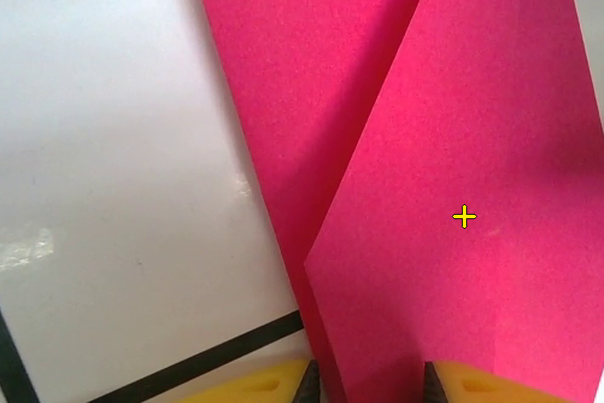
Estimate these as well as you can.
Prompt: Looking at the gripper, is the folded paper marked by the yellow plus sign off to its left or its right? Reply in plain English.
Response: Going by the photo, right.

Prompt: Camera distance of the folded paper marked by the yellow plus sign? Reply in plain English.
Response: 104 mm.

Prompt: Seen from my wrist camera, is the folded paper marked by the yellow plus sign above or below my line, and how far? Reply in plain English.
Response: Roughly 24 mm up.

